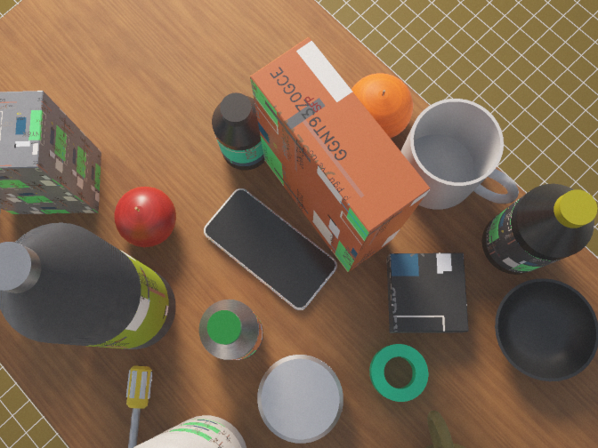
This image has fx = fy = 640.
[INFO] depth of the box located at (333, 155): 48.9 centimetres
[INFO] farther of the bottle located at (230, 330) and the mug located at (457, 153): the mug
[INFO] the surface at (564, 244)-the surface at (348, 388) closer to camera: the surface at (564, 244)
